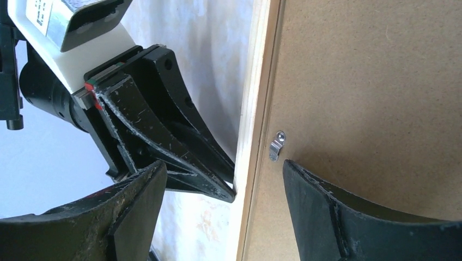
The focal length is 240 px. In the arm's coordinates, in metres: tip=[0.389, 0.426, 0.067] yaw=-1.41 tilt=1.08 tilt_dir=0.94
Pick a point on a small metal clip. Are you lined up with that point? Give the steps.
Small metal clip: pixel (277, 146)
Where the gripper would land if lowered vertically: (262, 155)
Offset right in the image ≈ 0.012 m
Offset up in the image ≈ 0.009 m
Image right, in the arm's axes = (cos(yaw), sin(yaw)) = (cos(-1.41), sin(-1.41)) = (0.160, -0.987)
Image up, in the arm's axes = (-sin(yaw), cos(yaw)) = (0.987, 0.160)
Move = offset right × image right + offset up × image up = 0.012 × (0.160, -0.987) + 0.009 × (0.987, 0.160) = (0.011, -0.010) m
Target = tip + move = (0.389, 0.426) + (0.011, -0.010) = (0.400, 0.416) m
Distance to move = √(0.011² + (-0.010)²) = 0.015 m
Lined up (within 0.02 m)? 0.015 < 0.02, so yes
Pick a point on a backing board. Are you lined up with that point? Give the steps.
Backing board: pixel (370, 98)
Where the gripper would land if lowered vertically: (262, 155)
Offset right in the image ≈ 0.066 m
Offset up in the image ≈ 0.043 m
Image right, in the arm's axes = (cos(yaw), sin(yaw)) = (cos(-1.41), sin(-1.41)) = (0.160, -0.987)
Image up, in the arm's axes = (-sin(yaw), cos(yaw)) = (0.987, 0.160)
Move = offset right × image right + offset up × image up = 0.066 × (0.160, -0.987) + 0.043 × (0.987, 0.160) = (0.053, -0.058) m
Target = tip + move = (0.389, 0.426) + (0.053, -0.058) = (0.442, 0.368) m
Distance to move = √(0.053² + (-0.058)²) = 0.079 m
Lined up (within 0.02 m)? 0.079 ≥ 0.02, so no
